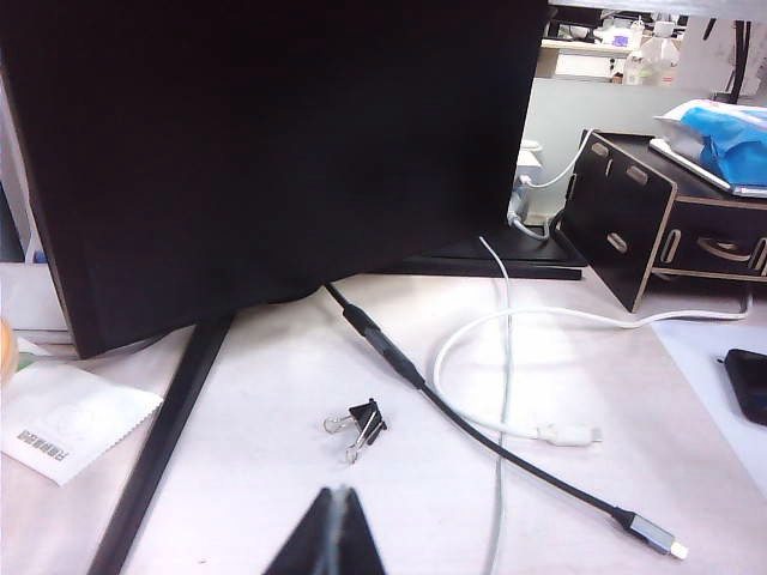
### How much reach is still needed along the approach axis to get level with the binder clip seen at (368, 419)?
Approximately 176 mm.

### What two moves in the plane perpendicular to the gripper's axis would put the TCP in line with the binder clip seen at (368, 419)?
7 mm left, 142 mm down.

